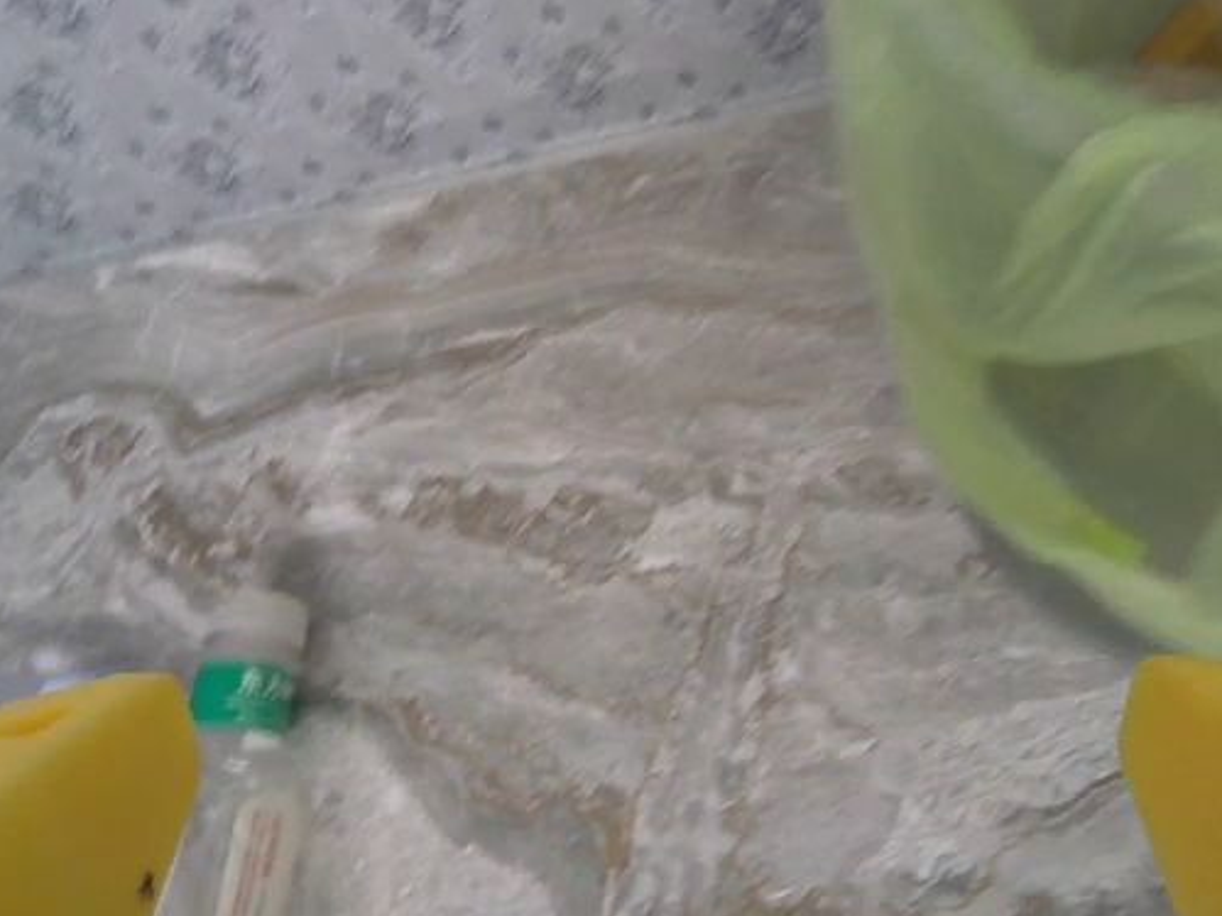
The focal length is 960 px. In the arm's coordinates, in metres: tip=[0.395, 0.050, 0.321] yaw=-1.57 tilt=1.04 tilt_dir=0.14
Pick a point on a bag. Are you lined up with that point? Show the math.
Bag: at (1037, 251)
Spot straight below the gripper: (862, 900)
Offset right in the picture ≈ 0.052 m
Offset up in the picture ≈ 0.067 m
Picture right, in the arm's axes = (cos(yaw), sin(yaw)) = (cos(-1.57), sin(-1.57)) = (0.001, -1.000)
Picture up, in the arm's axes = (-sin(yaw), cos(yaw)) = (1.000, 0.001)
Move = offset right × picture right + offset up × picture up = 0.052 × (0.001, -1.000) + 0.067 × (1.000, 0.001) = (0.067, -0.052) m
Target = tip + move = (0.395, 0.050) + (0.067, -0.052) = (0.462, -0.002) m
Length of the move = √(0.067² + (-0.052)²) = 0.085 m
Lined up (within 0.02 m)? 0.085 ≥ 0.02, so no
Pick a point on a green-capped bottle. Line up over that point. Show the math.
Green-capped bottle: at (241, 743)
Spot straight below the gripper: (862, 900)
Offset right in the picture ≈ -0.234 m
Offset up in the picture ≈ 0.059 m
Picture right, in the arm's axes = (cos(yaw), sin(yaw)) = (cos(-1.57), sin(-1.57)) = (0.001, -1.000)
Picture up, in the arm's axes = (-sin(yaw), cos(yaw)) = (1.000, 0.001)
Move = offset right × picture right + offset up × picture up = -0.234 × (0.001, -1.000) + 0.059 × (1.000, 0.001) = (0.059, 0.234) m
Target = tip + move = (0.395, 0.050) + (0.059, 0.234) = (0.454, 0.284) m
Length of the move = √(0.059² + 0.234²) = 0.241 m
Lined up to begin with (within 0.02 m)? 0.241 ≥ 0.02, so no
